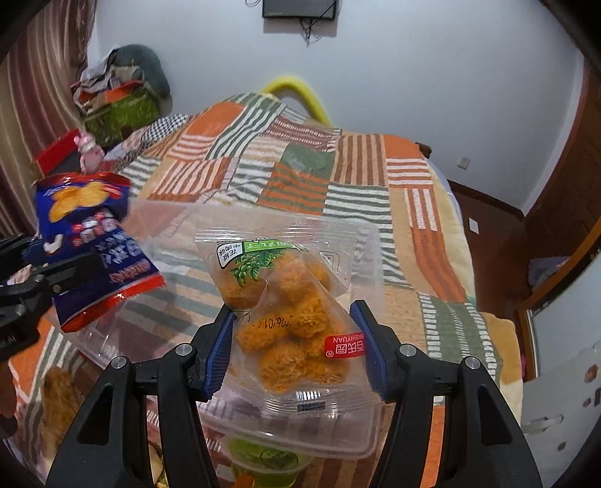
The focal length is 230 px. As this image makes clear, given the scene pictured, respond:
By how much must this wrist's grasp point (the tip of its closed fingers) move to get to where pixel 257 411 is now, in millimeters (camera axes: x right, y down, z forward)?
(-28, 82, 10)

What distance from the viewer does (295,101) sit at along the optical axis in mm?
1219

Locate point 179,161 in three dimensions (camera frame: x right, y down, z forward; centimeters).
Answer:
(-28.1, -21.6, 49.3)

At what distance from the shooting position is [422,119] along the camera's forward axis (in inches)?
44.19

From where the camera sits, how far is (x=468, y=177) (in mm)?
1305

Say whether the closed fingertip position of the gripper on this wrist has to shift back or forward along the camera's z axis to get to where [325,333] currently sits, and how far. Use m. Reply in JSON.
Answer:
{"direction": "back", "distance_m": 0.042}

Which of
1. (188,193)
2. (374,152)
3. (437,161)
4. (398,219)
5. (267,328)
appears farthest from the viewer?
(437,161)

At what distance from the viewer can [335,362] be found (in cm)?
8.7

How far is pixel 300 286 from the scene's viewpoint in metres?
0.091

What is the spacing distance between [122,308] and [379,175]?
19.93 inches

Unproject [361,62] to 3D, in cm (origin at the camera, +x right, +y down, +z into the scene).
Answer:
(38.4, -105.8, 95.1)

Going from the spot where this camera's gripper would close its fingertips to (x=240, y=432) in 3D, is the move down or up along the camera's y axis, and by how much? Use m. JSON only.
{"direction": "down", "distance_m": 0.096}

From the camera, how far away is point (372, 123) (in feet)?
4.067

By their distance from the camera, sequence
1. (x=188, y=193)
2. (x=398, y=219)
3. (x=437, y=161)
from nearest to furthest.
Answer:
(x=398, y=219), (x=188, y=193), (x=437, y=161)

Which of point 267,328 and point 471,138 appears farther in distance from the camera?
point 471,138

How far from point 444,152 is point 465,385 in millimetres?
1695

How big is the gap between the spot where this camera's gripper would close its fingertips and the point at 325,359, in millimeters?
45

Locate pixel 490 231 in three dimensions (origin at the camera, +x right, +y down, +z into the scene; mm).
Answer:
(1363, -131, 1182)

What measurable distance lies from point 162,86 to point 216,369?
5.867ft

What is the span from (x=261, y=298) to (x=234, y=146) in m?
0.483

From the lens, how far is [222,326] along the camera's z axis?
0.300 feet

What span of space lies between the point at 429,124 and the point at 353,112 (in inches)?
19.77

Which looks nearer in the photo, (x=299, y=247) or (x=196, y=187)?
(x=299, y=247)

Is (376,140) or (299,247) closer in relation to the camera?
(299,247)

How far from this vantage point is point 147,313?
7.50 inches

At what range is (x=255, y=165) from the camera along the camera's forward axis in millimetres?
449

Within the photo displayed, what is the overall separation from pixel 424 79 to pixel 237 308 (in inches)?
60.02
